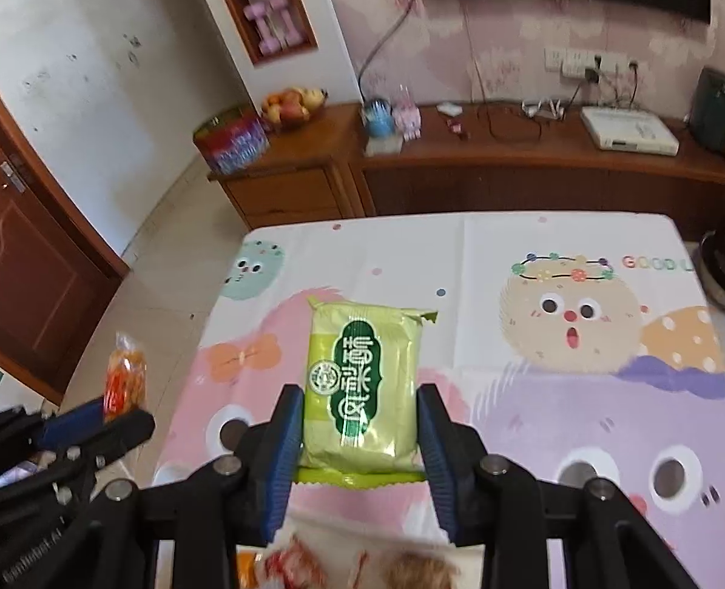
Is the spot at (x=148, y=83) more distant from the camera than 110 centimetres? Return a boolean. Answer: True
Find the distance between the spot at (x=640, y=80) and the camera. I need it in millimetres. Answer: The depth is 948 millimetres.
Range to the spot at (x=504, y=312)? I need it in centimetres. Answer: Estimated at 38.9 centimetres.
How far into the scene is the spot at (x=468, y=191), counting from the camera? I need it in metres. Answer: 1.205 metres or so.
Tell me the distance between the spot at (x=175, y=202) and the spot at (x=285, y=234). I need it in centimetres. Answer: About 206.4 centimetres.
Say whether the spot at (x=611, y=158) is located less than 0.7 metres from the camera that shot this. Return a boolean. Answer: False
